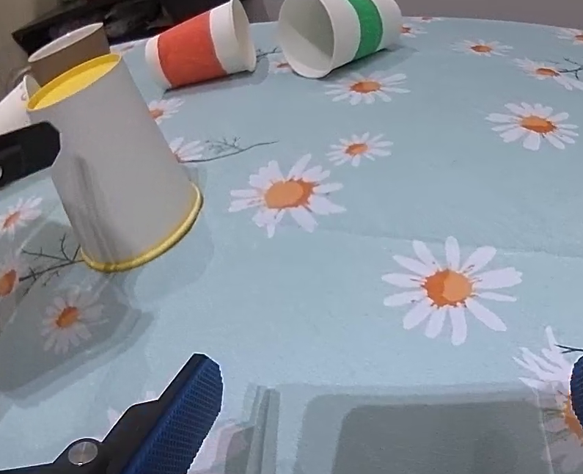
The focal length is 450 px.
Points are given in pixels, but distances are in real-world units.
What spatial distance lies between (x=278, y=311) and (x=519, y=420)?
0.332 feet

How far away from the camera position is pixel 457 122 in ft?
0.865

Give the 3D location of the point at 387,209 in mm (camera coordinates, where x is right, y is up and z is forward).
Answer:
(46, 13, 214)

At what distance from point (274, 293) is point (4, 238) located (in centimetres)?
22.3

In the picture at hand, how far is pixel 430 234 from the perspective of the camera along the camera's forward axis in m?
0.195

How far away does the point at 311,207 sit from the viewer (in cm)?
22.7

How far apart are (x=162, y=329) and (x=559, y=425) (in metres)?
0.158

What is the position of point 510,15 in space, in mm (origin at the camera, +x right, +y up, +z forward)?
(459, 494, 819)

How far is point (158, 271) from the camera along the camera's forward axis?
0.708 ft

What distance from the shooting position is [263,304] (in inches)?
7.34

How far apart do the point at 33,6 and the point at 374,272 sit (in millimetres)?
1396

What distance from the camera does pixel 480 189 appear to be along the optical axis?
21.1 cm

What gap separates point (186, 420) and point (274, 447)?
0.052 metres

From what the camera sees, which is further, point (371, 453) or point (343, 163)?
point (343, 163)

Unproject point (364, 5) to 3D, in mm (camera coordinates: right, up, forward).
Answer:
(52, 188, 329)

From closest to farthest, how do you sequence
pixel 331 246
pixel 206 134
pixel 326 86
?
1. pixel 331 246
2. pixel 206 134
3. pixel 326 86

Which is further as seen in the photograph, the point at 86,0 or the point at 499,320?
the point at 86,0

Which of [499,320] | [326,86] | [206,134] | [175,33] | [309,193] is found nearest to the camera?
[499,320]

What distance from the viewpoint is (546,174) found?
0.210m

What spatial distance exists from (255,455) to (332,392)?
3.5 cm

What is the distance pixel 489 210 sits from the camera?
7.82 inches

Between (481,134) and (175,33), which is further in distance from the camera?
(175,33)

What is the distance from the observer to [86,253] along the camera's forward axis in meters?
0.228
